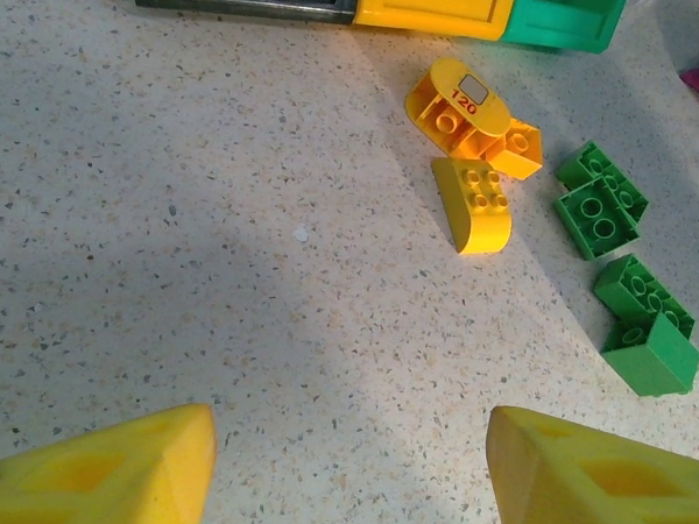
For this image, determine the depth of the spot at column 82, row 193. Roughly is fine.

It's about 20 centimetres away.

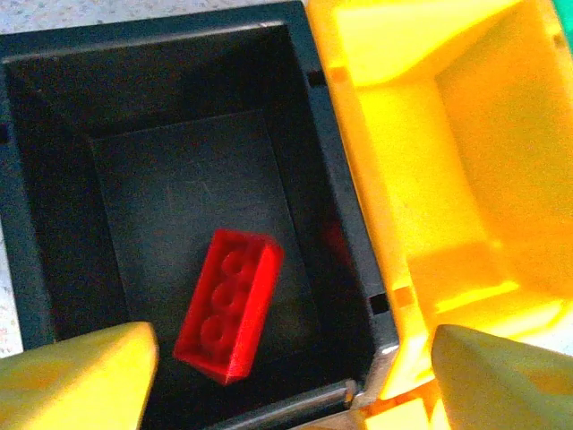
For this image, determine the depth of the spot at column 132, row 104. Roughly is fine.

It's about 16 centimetres away.

